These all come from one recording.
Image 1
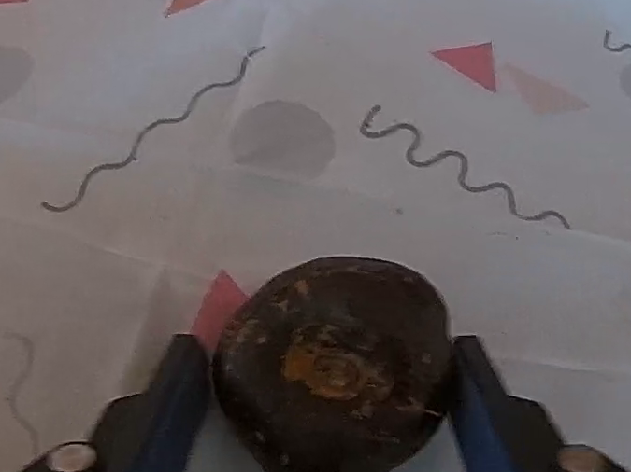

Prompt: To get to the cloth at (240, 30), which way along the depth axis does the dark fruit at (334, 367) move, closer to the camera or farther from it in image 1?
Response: farther

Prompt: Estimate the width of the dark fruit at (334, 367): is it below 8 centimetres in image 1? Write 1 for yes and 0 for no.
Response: 1

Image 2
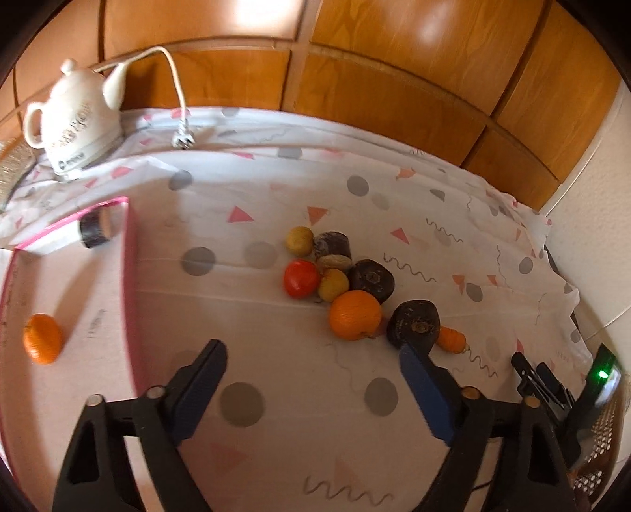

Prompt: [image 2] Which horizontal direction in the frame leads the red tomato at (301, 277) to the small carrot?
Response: right

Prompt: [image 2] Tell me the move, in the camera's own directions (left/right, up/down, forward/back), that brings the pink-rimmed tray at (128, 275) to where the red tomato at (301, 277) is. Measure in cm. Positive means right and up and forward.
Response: (+13, +0, +4)

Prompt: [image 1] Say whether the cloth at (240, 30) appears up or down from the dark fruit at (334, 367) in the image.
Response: up

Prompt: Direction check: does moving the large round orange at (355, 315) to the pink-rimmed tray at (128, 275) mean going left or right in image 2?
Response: left

